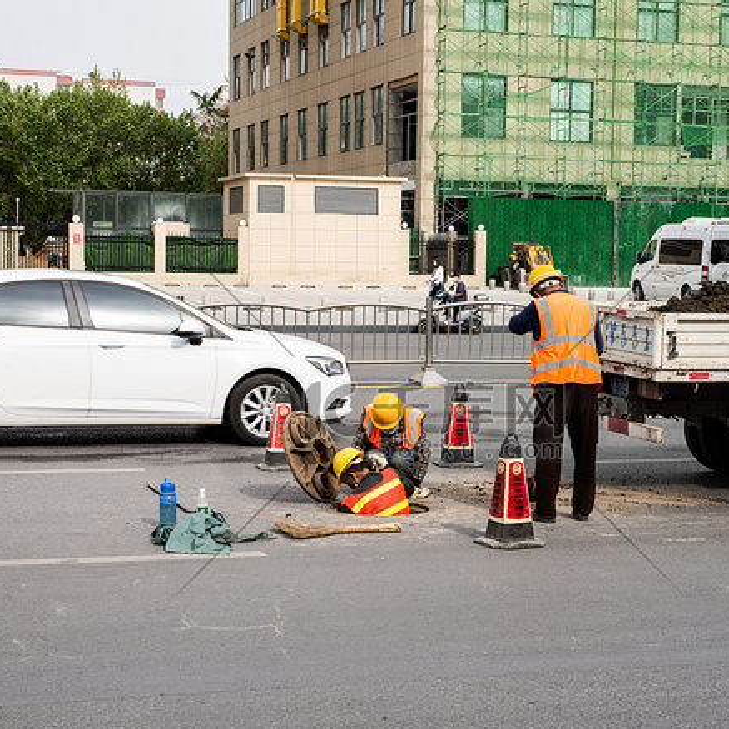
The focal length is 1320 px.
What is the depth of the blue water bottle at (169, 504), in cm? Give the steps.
Edge pixels: (168, 477), (167, 525)
Physical size ≈ 31.5 cm
Apparent size = √((168 - 167)² + (525 - 477)²) = 48 px
Distance from the camera = focal length · physical size / apparent size = 1320 · 31.5 / 48 = 866.2 cm
